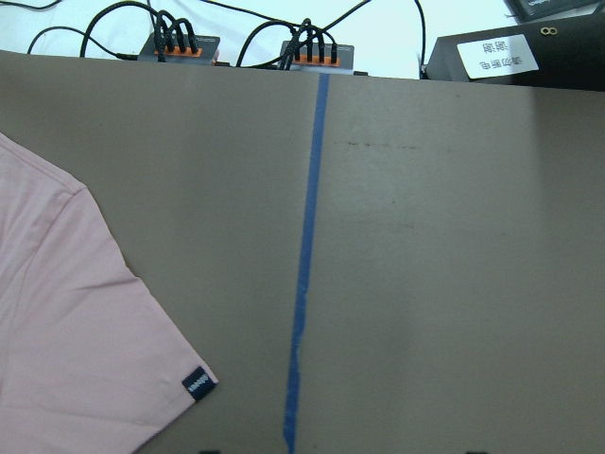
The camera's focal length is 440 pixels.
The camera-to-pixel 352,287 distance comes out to 38cm.
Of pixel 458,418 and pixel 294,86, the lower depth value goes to pixel 458,418.
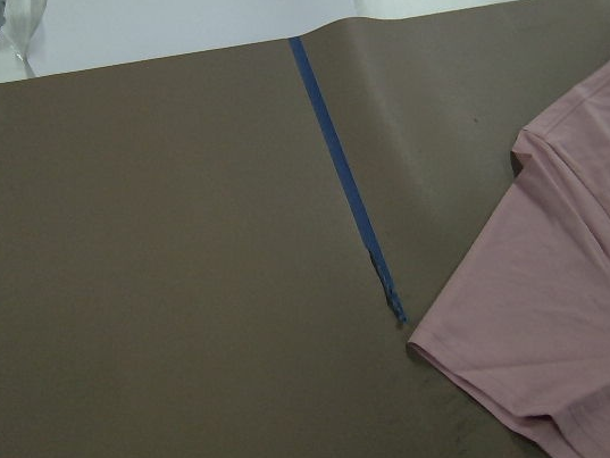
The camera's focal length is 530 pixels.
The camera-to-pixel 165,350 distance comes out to 33cm.
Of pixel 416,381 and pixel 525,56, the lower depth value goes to pixel 416,381.
